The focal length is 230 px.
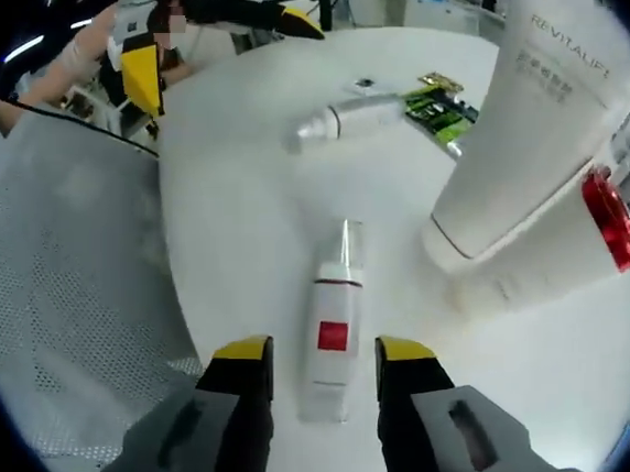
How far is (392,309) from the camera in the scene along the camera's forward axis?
0.142 meters

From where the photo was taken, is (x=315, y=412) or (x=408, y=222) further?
(x=408, y=222)

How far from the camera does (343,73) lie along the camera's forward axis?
0.283 metres

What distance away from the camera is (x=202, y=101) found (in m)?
0.288

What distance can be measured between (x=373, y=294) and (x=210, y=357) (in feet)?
0.402

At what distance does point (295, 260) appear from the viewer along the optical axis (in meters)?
0.164

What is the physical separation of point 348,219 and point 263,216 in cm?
6.7

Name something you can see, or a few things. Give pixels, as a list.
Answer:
- grey mesh chair [65, 269]

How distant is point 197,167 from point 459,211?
0.237 meters

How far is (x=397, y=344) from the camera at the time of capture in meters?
0.092

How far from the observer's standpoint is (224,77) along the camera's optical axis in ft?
1.051

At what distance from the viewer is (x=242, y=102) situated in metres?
0.266

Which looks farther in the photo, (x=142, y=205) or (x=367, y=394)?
(x=142, y=205)

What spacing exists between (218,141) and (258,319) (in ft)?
0.646

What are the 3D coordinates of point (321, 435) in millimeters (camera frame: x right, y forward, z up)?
(2, 109, -127)

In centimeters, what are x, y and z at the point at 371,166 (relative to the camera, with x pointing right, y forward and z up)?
(4.9, 19.5, 6.1)

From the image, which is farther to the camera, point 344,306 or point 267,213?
point 267,213

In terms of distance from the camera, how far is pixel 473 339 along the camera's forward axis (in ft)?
0.409
